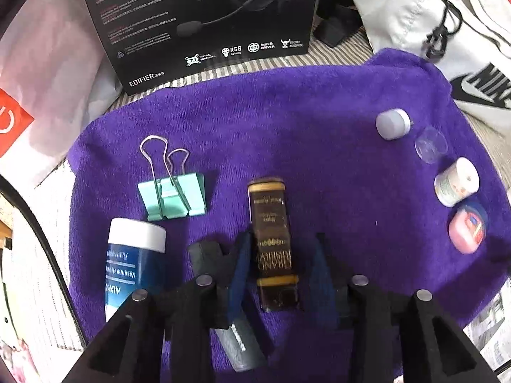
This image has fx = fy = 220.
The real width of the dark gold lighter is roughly 19 millimeters.
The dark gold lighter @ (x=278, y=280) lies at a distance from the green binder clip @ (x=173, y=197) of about 78 millimeters.
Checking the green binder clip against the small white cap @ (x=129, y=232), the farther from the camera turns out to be the green binder clip.
